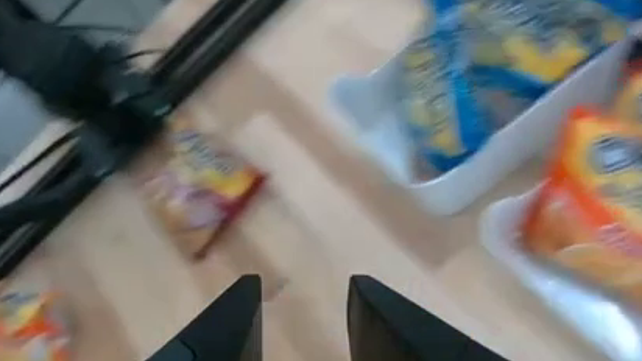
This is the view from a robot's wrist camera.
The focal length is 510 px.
* **the spot at pixel (192, 327) depth value:** 0.075 m
* **the spot at pixel (335, 217) depth value:** 0.474 m
* **the spot at pixel (304, 61) depth value:** 0.578 m
* **the spot at pixel (38, 95) depth value:** 0.522 m
* **the spot at pixel (370, 114) depth value:** 0.472 m
